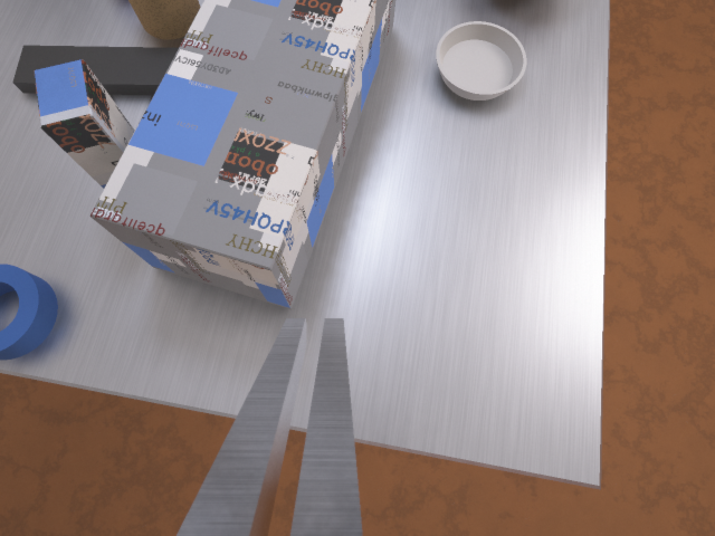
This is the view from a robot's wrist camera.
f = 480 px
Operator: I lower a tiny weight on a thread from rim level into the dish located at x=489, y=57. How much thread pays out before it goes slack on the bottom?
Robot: 1.1 cm
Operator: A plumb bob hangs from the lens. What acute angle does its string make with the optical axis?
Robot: 18°
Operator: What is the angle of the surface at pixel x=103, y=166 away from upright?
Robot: 0°
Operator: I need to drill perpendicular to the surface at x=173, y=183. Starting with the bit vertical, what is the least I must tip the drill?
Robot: 0°
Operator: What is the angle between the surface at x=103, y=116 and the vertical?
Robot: 0°
